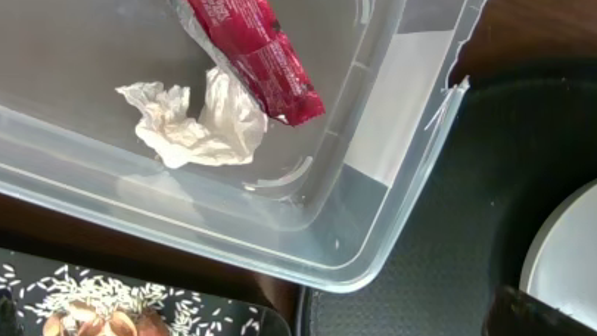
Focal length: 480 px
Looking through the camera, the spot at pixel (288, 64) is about 26.5 cm away.
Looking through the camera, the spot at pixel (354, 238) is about 24.4 cm away.
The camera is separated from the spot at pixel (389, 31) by 30.4 cm.
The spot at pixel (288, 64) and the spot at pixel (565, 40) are 20.9 cm apart.
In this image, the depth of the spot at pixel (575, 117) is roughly 35.4 cm.
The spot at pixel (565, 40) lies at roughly 34.4 cm from the camera.
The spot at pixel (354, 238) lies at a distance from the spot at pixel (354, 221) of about 1.2 cm.
